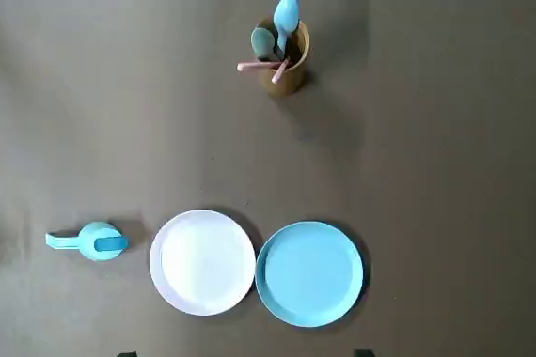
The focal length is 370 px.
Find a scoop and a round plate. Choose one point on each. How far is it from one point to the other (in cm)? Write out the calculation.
Scoop: pixel (94, 240), depth ≈ 57.8 cm
Round plate: pixel (308, 273), depth ≈ 63.5 cm
Difference across the image ≈ 35.2 cm
Depth difference = 63.5 - 57.8 = 5.7 cm
Distance = sqrt(difference across the image^2 + depth difference^2) = sqrt(35.2^2 + 5.7^2) = 35.7 cm
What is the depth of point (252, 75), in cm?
61.3
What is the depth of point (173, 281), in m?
0.646
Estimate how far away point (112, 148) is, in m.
0.633
